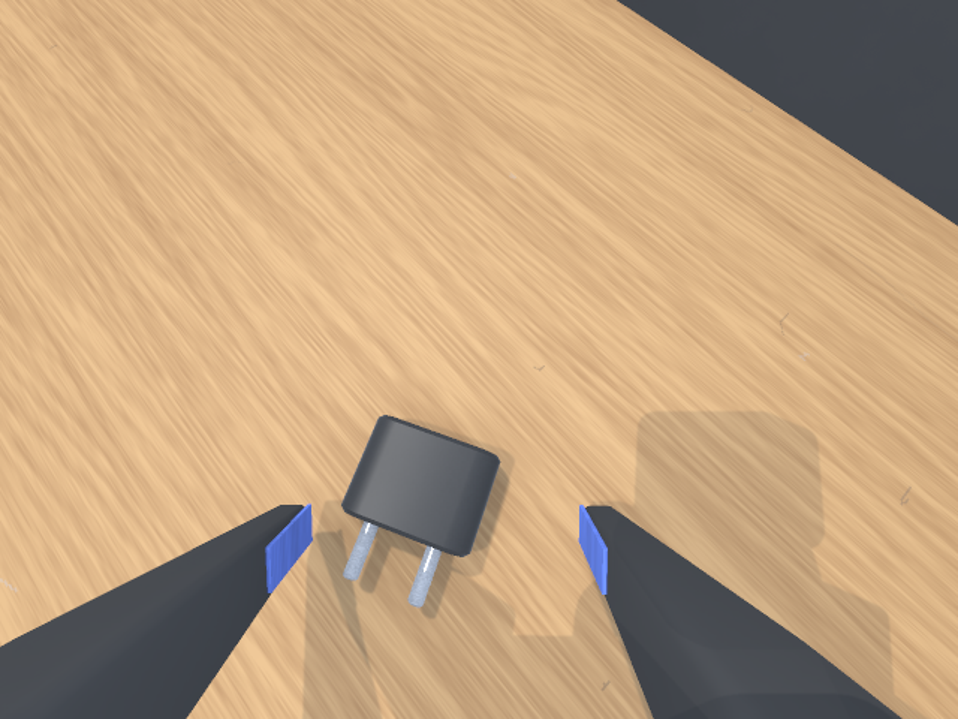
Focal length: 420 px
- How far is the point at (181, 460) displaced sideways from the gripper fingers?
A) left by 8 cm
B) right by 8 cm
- A
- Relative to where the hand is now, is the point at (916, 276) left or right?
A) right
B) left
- A
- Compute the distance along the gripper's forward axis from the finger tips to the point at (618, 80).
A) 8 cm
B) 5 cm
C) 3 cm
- A
